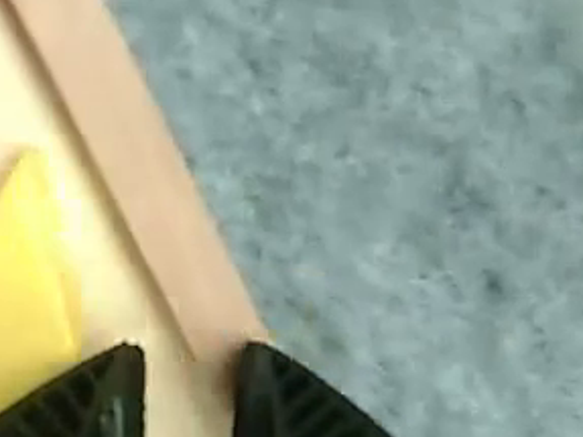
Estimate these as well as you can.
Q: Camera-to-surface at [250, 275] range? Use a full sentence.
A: The distance from the camera to the surface at [250, 275] is 0.129 m.
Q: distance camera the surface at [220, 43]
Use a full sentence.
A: Relative to the camera, the surface at [220, 43] sits at a depth of 0.119 m.
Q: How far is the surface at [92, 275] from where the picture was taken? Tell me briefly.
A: The depth of the surface at [92, 275] is 0.124 m.
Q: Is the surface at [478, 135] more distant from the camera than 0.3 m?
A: Nope
